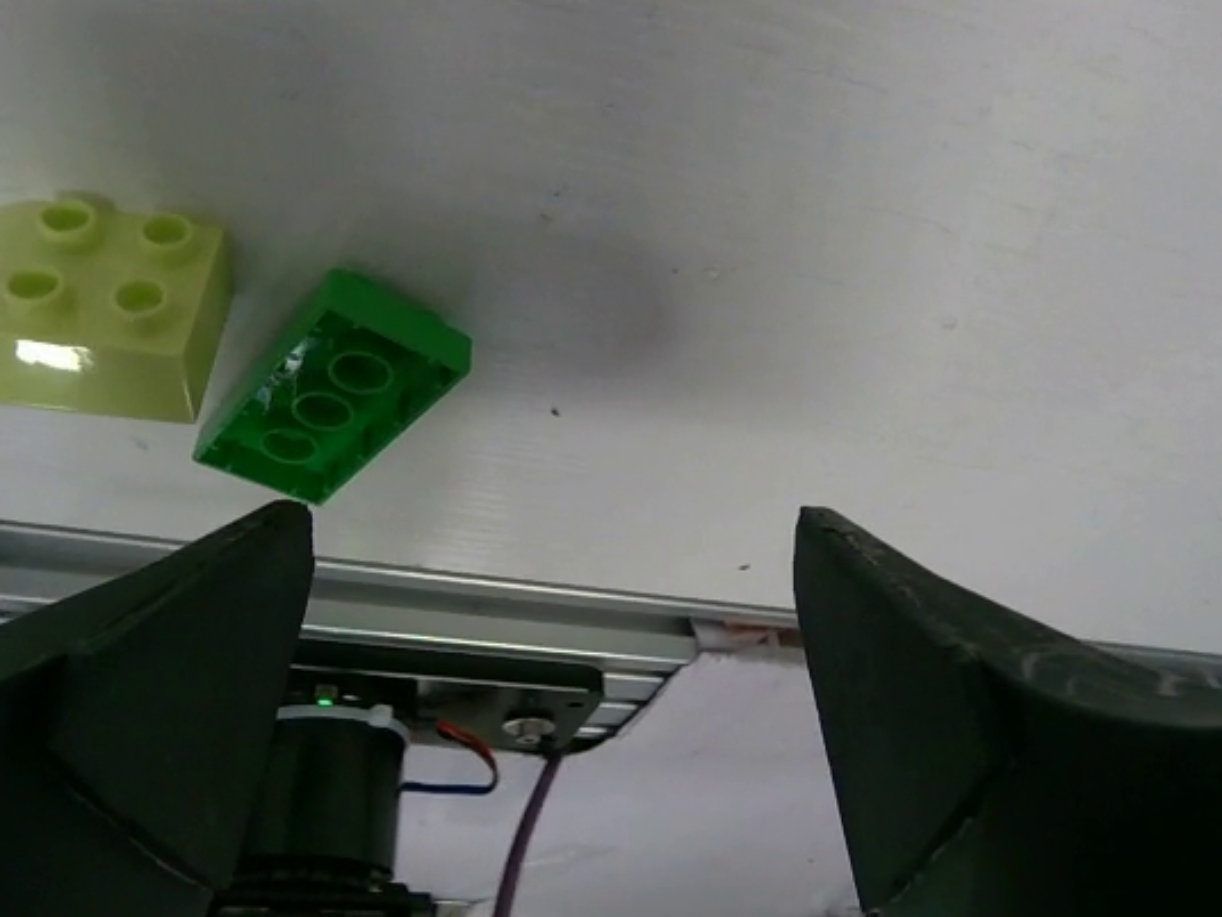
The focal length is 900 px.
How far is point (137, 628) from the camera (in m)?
0.093
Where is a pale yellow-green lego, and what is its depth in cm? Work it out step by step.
Location: (78, 306)
Edges: (56, 407), (79, 198)
Span in the image = √((79 − 56)² + (407 − 198)²) = 210 px
Actual span ≈ 3.6 cm
Distance = focal length × actual span ÷ span in the image = 900 × 3.6 ÷ 210 = 15.4 cm
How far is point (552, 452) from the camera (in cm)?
22.1
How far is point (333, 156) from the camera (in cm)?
15.1
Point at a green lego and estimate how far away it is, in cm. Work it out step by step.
Location: (361, 359)
Edges: (270, 348), (387, 443)
Span in the image = √((387 − 270)² + (443 − 348)²) = 151 px
Actual span ≈ 3.2 cm
Distance = focal length × actual span ÷ span in the image = 900 × 3.2 ÷ 151 = 19.1 cm
